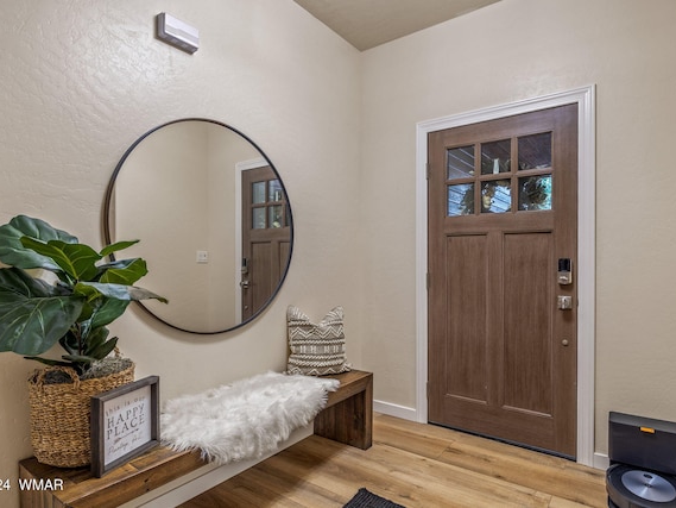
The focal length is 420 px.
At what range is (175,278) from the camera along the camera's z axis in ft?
6.59

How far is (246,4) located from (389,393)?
2701mm

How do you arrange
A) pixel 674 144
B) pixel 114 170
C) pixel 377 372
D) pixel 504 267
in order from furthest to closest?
pixel 377 372 → pixel 504 267 → pixel 674 144 → pixel 114 170

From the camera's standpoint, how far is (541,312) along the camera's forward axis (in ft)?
8.19

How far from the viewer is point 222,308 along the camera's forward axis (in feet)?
7.29

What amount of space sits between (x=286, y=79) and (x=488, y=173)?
4.61 feet

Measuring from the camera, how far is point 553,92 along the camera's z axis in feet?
8.07

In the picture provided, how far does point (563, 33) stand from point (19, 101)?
2.71 m

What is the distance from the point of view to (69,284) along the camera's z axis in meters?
1.46

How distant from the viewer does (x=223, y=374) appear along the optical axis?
224 cm

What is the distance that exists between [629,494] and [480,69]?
96.6 inches

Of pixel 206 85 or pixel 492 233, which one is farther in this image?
pixel 492 233

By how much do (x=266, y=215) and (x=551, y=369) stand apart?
1.90m

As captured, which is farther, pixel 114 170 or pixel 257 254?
pixel 257 254

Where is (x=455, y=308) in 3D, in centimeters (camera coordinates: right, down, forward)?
(79, 37, 282)

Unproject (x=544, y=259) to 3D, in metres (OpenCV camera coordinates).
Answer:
(1.23, 0.04, 2.48)

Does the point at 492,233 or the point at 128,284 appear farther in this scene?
the point at 492,233

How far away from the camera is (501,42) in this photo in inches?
104

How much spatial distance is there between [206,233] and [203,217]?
8cm

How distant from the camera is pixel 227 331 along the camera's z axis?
7.38ft

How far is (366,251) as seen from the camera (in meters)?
3.25

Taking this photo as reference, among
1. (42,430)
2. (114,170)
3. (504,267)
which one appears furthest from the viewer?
(504,267)

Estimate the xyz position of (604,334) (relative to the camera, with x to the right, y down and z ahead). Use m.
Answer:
(1.47, 0.45, 2.31)
